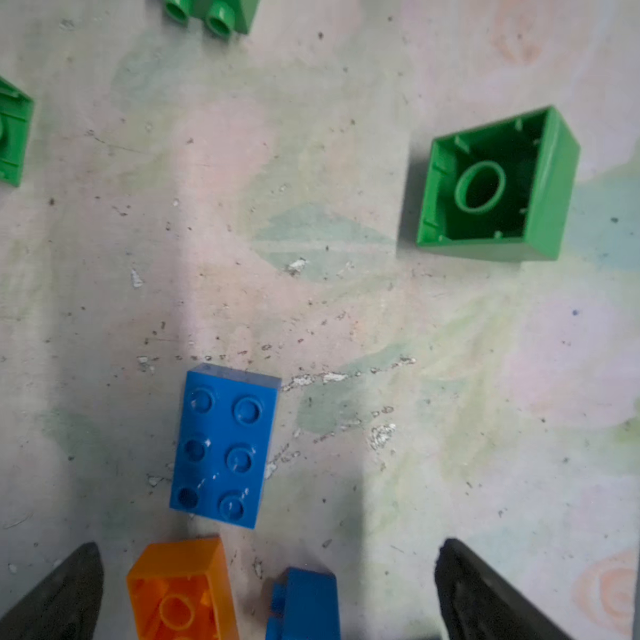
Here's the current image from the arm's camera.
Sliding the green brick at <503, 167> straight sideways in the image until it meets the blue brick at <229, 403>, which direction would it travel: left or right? left
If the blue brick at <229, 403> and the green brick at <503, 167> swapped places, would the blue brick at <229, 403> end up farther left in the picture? no
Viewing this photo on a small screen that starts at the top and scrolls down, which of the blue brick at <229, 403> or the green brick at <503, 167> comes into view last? the blue brick
